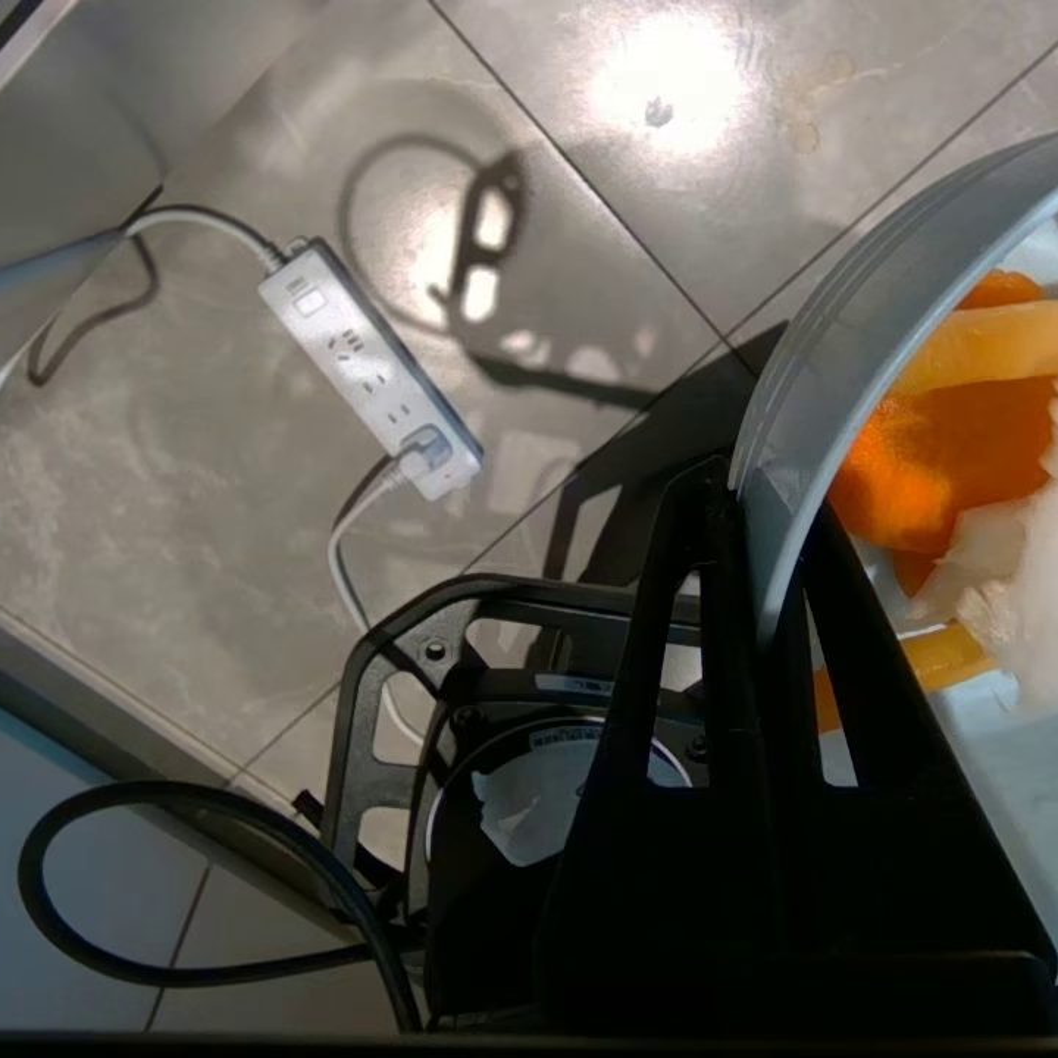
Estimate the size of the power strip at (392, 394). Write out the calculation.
Real size ≈ 21.0 cm
Opposite edges: (287, 263), (464, 483)
Size in pixels = √((464 − 287)² + (483 − 263)²) = 282 px
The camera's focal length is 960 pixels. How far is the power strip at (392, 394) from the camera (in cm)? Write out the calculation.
Depth = focal length × real size / size in pixels = 960 × 21.0 / 282 = 71.5 cm
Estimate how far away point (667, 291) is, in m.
0.78
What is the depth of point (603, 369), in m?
0.79
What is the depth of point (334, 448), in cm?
79.1
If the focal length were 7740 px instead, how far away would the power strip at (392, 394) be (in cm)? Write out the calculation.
Depth = focal length × real size / size in pixels = 7740 × 21.0 / 282 = 576.4 cm
